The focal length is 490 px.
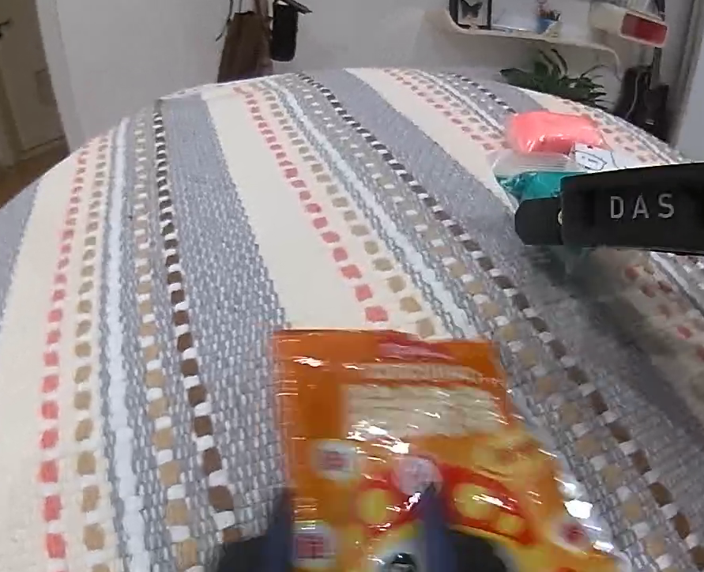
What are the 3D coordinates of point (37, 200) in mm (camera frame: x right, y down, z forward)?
(-193, -63, 254)

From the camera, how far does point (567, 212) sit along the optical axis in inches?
5.86

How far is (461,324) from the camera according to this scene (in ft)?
0.57

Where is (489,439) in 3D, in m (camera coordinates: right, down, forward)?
(0.038, 0.041, 0.124)

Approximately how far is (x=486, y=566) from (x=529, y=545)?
2.4 cm

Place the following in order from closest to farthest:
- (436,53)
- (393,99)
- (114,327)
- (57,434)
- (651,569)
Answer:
(651,569) < (57,434) < (114,327) < (393,99) < (436,53)

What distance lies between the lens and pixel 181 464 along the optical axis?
0.423ft

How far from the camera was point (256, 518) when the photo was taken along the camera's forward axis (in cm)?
11.6

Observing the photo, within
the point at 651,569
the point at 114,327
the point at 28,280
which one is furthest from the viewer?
the point at 28,280

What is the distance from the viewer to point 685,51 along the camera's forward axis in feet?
6.67

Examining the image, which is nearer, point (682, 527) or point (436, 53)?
point (682, 527)

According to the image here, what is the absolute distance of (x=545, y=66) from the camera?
1860 mm

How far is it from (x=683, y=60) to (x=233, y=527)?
10.000 ft

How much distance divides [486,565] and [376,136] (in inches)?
10.05

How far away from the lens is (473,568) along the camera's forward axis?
0.270 ft

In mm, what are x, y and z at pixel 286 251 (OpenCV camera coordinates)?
(-28, -15, 206)

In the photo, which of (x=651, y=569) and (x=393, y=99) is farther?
(x=393, y=99)

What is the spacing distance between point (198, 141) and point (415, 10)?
1722mm

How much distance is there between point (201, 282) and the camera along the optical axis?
0.626 feet

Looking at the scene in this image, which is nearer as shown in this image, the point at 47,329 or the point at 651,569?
the point at 651,569

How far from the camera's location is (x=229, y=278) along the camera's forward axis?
19.3cm

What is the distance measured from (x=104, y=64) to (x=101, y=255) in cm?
156.5

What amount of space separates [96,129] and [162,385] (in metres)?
1.70
